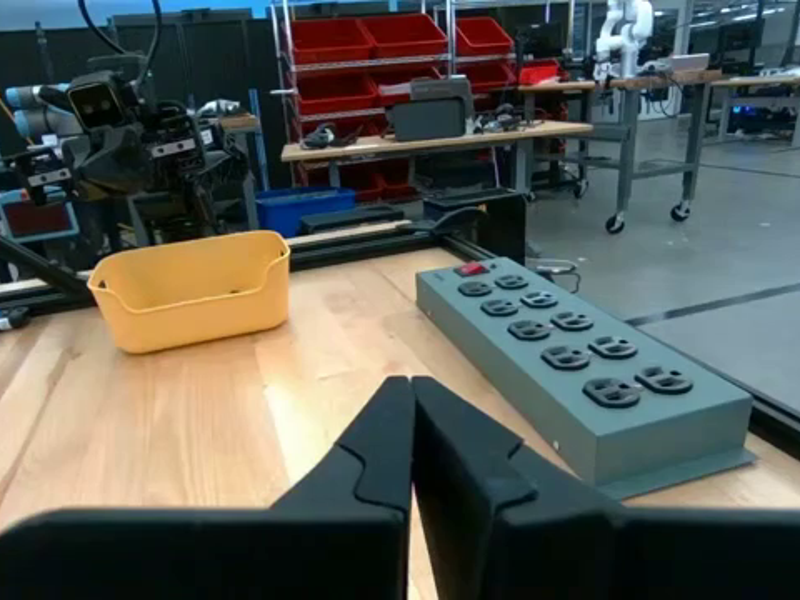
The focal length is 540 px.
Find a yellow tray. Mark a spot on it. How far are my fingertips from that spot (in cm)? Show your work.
Where the fingertips would meet: at (411, 396), depth ≈ 10.9 cm
Yellow tray: at (230, 300), depth ≈ 53.4 cm
Ahead = object depth − fingertip depth = 53.4 − 10.9 = 42.5 cm
Right of the fingertips ≈ -13.7 cm
Down from the fingertips ≈ -2.2 cm
Total distance = √(ahead² + right² + down²) = √(42.5² + (-13.7)² + (-2.2)²) = 44.7 cm
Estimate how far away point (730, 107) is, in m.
5.622
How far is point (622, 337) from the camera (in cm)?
39.9
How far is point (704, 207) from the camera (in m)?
3.808
